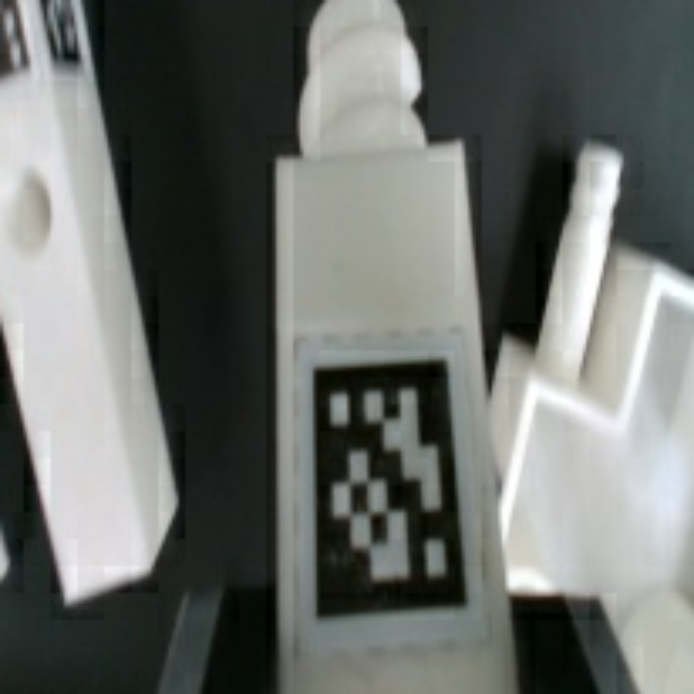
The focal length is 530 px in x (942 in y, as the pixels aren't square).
Prompt: Next: depth of the spot at (180, 544) minus depth of the spot at (96, 163). Measure in cm. Digits only.
Response: 2.9

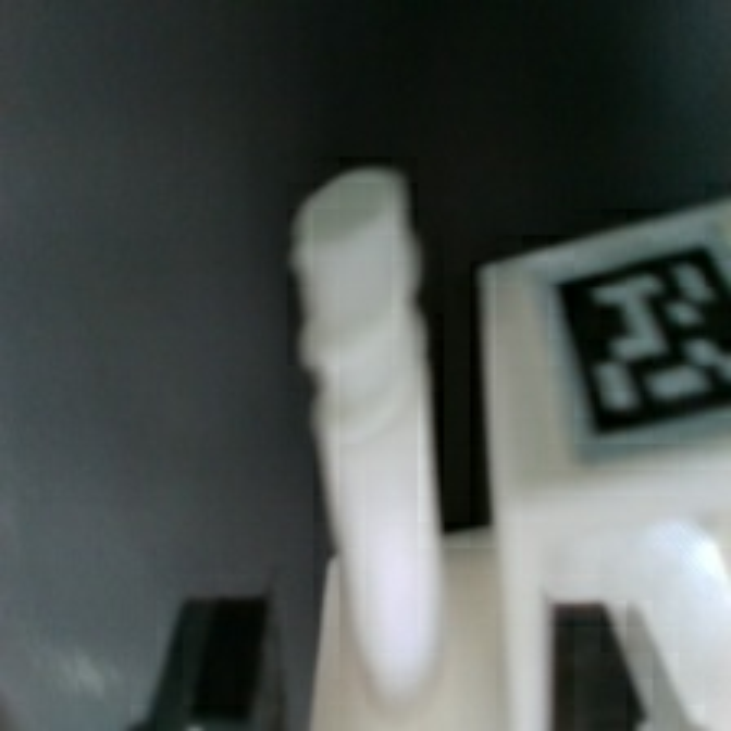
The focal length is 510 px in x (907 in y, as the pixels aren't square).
Prompt: Next: depth of the spot at (223, 481) minus depth of the spot at (699, 99). Measure in cm. Digits only.
Response: 2.5

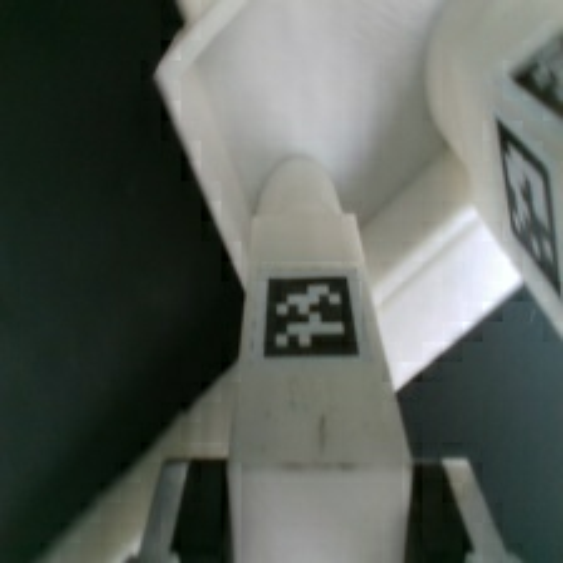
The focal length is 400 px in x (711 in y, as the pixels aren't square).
Prompt: Next: depth of the spot at (277, 159) minus depth of the spot at (330, 405). Measure in cm. Digits only.
Response: 7.2

